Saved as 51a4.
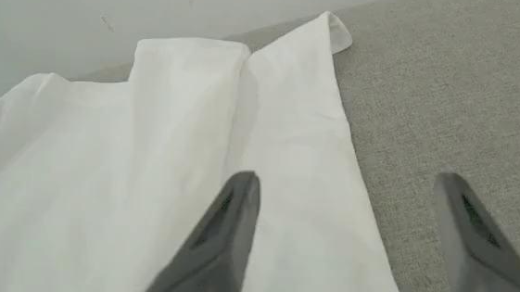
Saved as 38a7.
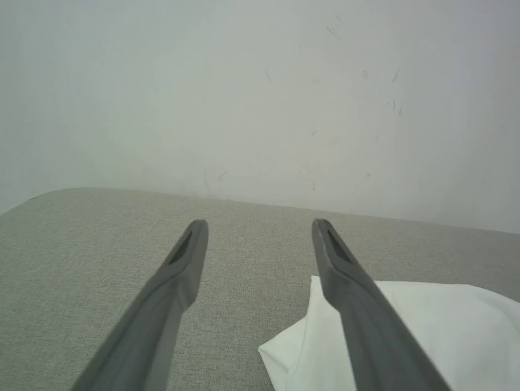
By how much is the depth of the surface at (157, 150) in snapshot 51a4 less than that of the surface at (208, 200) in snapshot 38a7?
218mm
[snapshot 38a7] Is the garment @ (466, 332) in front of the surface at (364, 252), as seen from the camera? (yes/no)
yes
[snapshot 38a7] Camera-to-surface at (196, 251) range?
86mm
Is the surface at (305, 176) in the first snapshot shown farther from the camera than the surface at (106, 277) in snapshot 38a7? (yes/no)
no
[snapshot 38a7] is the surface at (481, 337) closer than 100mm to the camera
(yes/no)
no
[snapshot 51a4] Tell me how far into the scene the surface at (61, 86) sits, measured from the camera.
363mm
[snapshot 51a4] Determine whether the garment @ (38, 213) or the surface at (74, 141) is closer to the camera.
the garment @ (38, 213)
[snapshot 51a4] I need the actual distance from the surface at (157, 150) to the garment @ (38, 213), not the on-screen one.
72mm
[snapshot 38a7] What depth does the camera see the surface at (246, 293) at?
278mm
